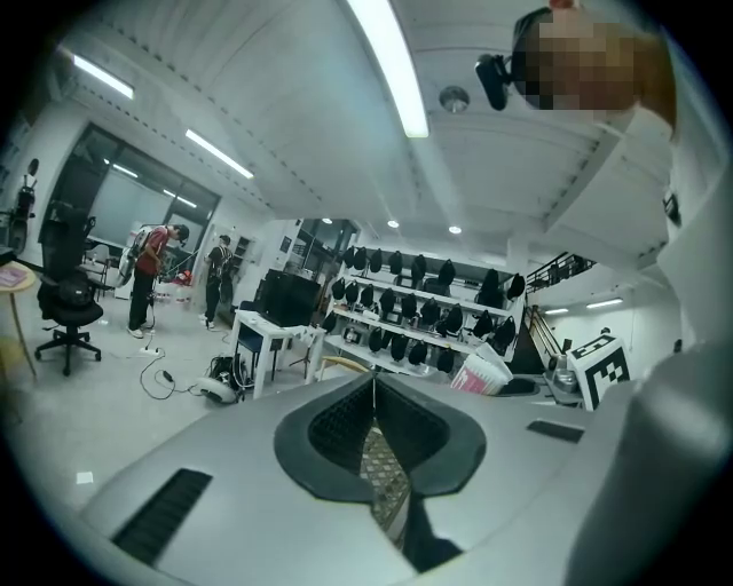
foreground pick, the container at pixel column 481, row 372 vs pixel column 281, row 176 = the container at pixel column 481, row 372
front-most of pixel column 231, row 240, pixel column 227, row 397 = pixel column 227, row 397
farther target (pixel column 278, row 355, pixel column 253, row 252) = pixel column 253, row 252
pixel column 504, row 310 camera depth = 1.35 metres
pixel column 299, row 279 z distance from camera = 1.47 metres
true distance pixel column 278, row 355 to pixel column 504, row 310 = 2.64 metres
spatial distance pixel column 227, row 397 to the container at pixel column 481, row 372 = 1.59 metres
